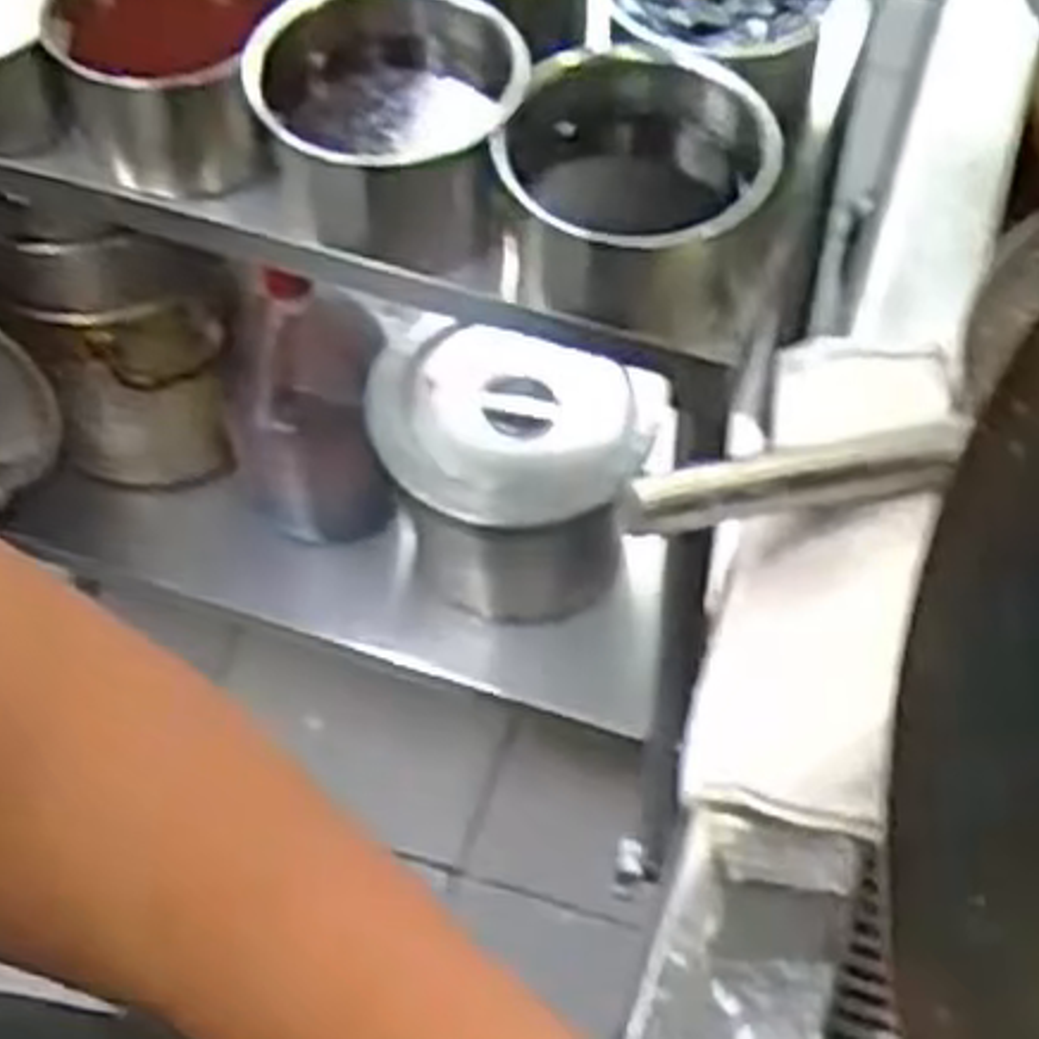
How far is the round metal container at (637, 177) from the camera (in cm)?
93.7
